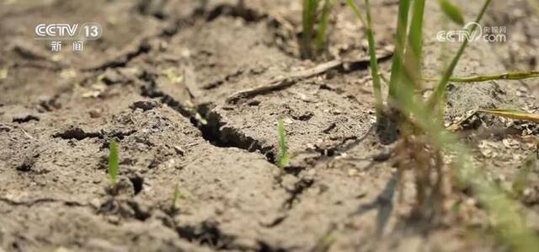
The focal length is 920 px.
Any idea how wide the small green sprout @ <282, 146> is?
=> 4mm
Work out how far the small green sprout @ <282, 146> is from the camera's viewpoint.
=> 447mm
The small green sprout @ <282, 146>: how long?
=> 24mm
